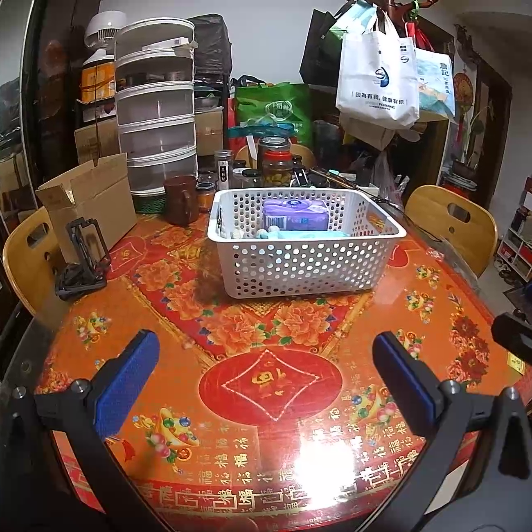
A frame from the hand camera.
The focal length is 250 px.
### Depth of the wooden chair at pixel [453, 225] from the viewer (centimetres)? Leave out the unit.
78.0

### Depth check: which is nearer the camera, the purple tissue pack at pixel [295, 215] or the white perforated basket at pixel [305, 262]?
white perforated basket

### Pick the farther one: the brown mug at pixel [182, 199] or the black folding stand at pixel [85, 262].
brown mug

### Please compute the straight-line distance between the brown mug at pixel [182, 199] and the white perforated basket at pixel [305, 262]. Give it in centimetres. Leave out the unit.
40.2

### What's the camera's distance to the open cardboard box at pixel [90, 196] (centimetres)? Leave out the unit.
43.4

